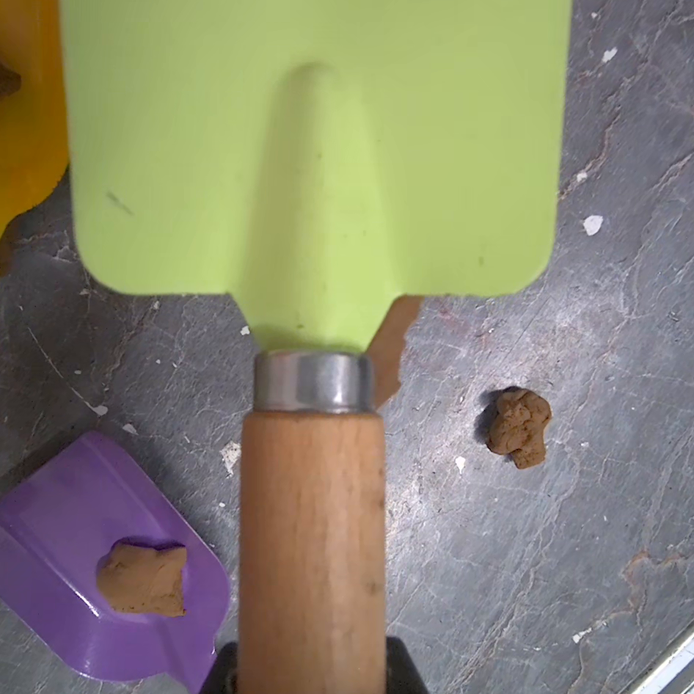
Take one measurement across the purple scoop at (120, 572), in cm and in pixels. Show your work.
True size ≈ 6.6 cm
Endpoints: (45, 644), (181, 516)
Size in the image = √((181 − 45)² + (644 − 516)²) = 187 px
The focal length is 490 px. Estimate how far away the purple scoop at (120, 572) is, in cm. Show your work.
Depth = focal length × true size / size in the image = 490 × 6.6 / 187 = 17.3 cm
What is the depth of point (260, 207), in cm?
7.0
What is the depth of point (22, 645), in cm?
19.3
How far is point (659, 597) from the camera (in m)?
0.208
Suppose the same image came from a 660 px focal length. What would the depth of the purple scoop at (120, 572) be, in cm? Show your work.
Depth = focal length × true size / size in the image = 660 × 6.6 / 187 = 23.3 cm
